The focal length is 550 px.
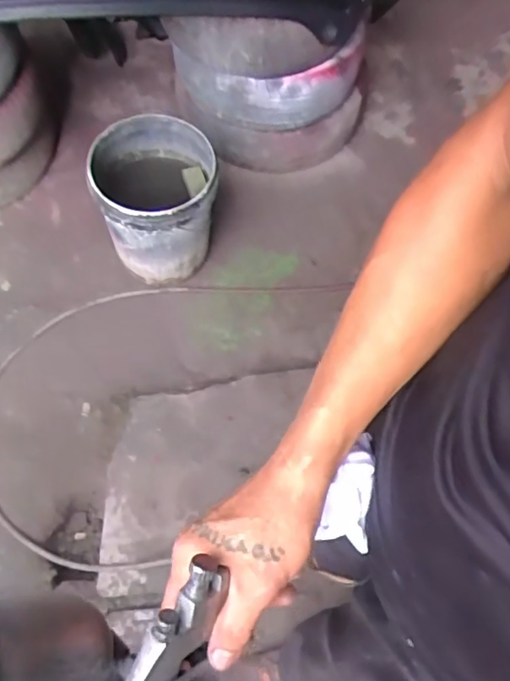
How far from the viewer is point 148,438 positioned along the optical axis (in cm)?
131.5

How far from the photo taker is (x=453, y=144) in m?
0.334

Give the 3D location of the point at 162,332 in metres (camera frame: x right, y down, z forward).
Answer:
(-0.250, -0.022, 1.478)

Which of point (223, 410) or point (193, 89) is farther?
point (193, 89)

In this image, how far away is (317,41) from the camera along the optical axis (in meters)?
1.300

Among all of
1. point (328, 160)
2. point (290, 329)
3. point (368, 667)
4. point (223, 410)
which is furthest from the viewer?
point (328, 160)

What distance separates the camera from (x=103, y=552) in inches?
48.56

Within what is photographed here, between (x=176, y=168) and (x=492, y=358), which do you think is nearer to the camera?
(x=492, y=358)

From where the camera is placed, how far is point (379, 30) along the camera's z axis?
179.4 cm

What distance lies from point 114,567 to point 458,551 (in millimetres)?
1090

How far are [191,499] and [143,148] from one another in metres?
0.886

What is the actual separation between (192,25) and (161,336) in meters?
0.759

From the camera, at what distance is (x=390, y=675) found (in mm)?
510

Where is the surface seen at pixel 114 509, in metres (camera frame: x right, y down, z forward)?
(-0.329, 0.394, 1.277)

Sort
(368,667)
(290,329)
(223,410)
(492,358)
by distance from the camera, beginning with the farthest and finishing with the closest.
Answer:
(290,329) → (223,410) → (368,667) → (492,358)

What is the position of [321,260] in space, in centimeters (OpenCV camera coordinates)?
(19.1, -23.0, 157.7)

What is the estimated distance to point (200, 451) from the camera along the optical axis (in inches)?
51.43

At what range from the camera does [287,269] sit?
5.163ft

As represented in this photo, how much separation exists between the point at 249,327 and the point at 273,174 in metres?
0.519

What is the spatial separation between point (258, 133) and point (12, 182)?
0.700 metres

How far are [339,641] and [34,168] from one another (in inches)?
55.39

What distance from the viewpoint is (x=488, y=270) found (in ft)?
1.130

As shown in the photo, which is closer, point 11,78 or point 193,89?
point 11,78
